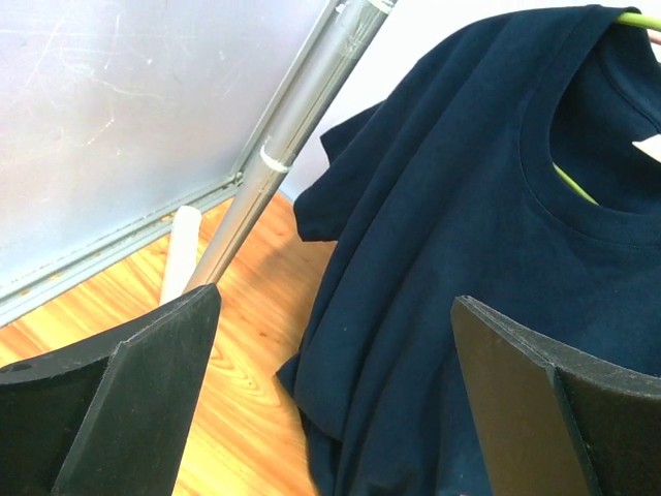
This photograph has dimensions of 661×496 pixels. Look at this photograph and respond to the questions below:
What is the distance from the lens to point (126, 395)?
0.282ft

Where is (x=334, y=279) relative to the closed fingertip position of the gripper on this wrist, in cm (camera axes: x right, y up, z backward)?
(-0.2, -1.0, -26.4)

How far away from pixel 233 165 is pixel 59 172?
380mm

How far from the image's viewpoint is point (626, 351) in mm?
237

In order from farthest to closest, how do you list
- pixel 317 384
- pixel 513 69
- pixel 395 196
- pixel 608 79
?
pixel 317 384, pixel 395 196, pixel 513 69, pixel 608 79

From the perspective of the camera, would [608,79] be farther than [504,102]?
No

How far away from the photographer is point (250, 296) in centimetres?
53.2

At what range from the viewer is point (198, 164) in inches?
23.42

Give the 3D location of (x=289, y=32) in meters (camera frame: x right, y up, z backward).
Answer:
(-0.063, 0.293, -0.536)

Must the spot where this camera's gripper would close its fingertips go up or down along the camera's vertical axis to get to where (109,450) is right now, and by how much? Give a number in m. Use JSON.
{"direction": "down", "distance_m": 0.021}

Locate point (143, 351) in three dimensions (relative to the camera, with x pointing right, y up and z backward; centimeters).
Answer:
(-4.5, -2.3, -9.3)

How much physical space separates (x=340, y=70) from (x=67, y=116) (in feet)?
0.774

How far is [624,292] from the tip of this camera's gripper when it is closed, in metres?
0.203

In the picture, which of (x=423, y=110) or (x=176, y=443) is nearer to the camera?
(x=176, y=443)

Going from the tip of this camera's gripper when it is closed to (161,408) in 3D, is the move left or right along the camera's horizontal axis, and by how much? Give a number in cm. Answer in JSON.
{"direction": "left", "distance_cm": 4.4}

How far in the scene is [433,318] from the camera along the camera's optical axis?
0.343m

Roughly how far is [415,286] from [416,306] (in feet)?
0.057

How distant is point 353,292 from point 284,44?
0.370 m

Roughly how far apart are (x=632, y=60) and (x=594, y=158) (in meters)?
0.069

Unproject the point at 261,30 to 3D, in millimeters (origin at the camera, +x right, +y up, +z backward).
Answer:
(-89, 262, -473)

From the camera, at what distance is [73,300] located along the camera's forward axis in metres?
0.402

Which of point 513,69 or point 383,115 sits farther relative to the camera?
point 383,115

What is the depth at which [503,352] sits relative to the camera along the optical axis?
10.4 cm

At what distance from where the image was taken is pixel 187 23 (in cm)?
35.9

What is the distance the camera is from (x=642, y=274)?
0.245 m

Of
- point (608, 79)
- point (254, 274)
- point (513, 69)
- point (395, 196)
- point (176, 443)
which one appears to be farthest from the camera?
point (254, 274)

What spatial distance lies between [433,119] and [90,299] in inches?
15.18
